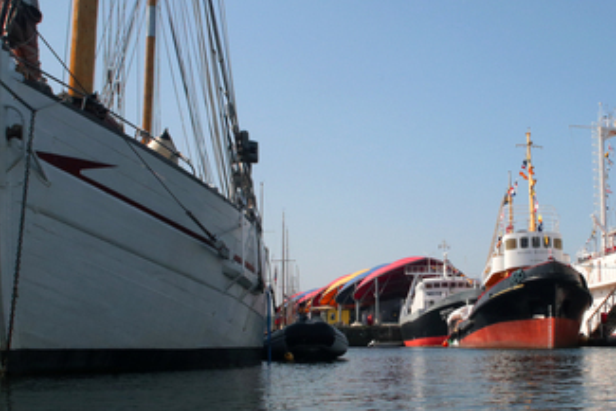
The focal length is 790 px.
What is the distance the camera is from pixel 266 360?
30909 mm

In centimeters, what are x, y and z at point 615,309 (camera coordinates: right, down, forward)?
(1731, 588, 4215)

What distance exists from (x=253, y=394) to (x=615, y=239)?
44.3 meters

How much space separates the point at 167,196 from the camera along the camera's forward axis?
18080 mm

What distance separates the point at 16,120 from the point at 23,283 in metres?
2.96

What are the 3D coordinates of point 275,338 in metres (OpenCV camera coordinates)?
(-1.25, 5.47, 32.61)

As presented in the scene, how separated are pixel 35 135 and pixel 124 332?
14.4 ft

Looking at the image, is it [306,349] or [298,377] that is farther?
[306,349]

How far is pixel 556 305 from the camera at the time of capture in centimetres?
3653

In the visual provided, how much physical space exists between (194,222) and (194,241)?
440 millimetres

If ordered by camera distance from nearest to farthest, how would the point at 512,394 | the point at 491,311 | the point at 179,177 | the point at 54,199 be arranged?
the point at 512,394
the point at 54,199
the point at 179,177
the point at 491,311

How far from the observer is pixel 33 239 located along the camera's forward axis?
15398 mm

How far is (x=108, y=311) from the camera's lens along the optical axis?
55.2 feet

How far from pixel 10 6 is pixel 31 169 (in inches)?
130

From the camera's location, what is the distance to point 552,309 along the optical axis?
3673 centimetres

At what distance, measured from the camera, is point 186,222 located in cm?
1867

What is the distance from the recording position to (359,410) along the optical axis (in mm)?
11329

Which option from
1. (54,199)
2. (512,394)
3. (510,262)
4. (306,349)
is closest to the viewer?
(512,394)

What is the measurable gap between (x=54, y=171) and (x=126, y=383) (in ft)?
13.8

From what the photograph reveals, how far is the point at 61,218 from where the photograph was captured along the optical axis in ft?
51.7

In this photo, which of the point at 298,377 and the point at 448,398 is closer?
the point at 448,398

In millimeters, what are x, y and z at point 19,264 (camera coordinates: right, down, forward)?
(-5098, 1103, 15261)
